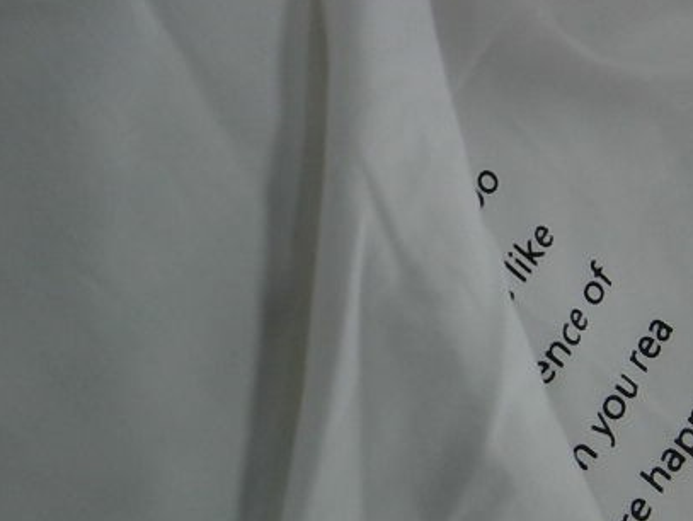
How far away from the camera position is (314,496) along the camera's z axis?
0.170 meters

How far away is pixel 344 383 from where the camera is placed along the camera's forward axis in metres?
0.177

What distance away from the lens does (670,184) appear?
252mm

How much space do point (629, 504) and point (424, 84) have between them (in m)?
0.131

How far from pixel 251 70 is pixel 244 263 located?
1.74 inches

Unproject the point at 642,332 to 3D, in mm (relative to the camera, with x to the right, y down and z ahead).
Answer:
(88, 22, 237)

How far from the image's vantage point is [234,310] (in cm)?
17.5

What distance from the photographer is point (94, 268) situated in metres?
0.160

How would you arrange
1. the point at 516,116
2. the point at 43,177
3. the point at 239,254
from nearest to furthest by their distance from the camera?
the point at 43,177 < the point at 239,254 < the point at 516,116

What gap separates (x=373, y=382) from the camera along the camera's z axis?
18.0 centimetres

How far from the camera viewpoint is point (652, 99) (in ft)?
0.833

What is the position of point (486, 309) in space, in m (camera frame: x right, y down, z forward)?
(0.034, 0.012, 0.192)

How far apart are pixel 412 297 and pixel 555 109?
8.9cm

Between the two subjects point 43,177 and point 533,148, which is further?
point 533,148

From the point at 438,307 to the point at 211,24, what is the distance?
0.270ft

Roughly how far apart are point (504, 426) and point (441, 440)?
1.7 cm

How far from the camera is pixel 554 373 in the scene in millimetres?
224

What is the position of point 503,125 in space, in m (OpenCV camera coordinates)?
(0.045, -0.039, 0.231)

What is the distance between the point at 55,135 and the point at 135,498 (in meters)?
0.075

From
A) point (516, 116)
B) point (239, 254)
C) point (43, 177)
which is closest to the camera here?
point (43, 177)

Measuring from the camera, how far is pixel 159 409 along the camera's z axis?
0.164 m

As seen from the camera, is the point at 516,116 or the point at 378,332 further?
the point at 516,116

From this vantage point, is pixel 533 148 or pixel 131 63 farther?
pixel 533 148
